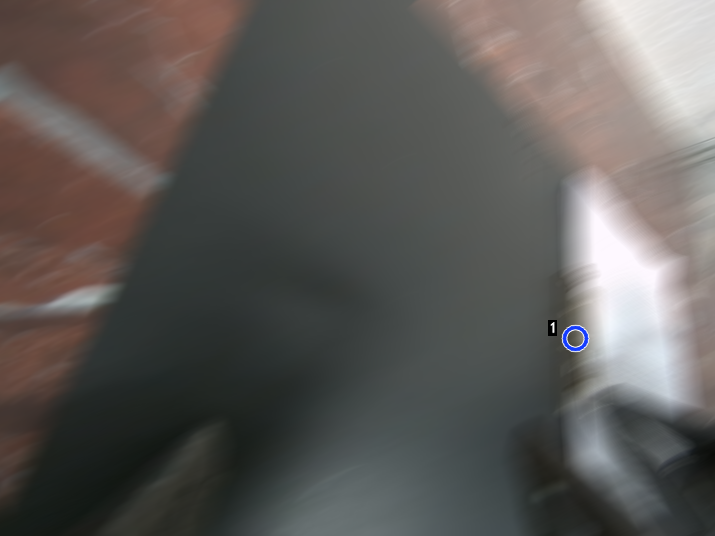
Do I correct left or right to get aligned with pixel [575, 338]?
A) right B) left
A) right
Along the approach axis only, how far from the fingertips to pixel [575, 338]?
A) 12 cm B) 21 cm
A) 12 cm
